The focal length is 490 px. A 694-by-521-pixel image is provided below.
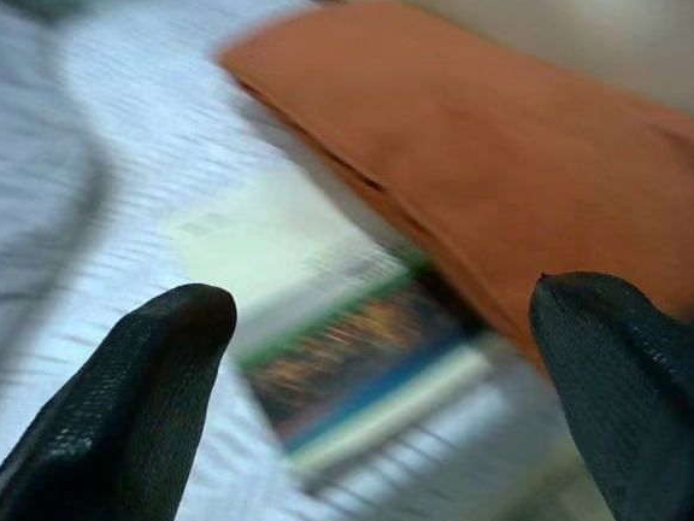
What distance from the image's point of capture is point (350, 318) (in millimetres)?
365

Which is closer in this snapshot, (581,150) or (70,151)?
(581,150)

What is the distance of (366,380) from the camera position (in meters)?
0.334

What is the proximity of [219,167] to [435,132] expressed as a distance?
251mm

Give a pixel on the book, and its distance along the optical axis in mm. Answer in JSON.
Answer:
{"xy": [330, 345], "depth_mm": 352}

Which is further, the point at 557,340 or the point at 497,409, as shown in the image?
the point at 497,409

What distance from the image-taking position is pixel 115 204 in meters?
0.478

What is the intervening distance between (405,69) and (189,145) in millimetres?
264

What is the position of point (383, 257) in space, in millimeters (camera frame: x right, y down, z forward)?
(30, -2, 400)

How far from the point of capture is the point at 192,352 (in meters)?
0.081

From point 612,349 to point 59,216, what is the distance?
474 millimetres

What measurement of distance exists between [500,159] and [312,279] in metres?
0.171

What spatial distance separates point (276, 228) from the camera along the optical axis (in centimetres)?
43.2

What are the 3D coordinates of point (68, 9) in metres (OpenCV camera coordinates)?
(-0.477, -0.430, 0.813)

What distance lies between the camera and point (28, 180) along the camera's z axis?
47.3cm

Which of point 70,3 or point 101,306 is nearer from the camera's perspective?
point 101,306

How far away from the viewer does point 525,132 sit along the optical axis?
31.8cm

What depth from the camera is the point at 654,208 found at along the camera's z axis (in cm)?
28.1
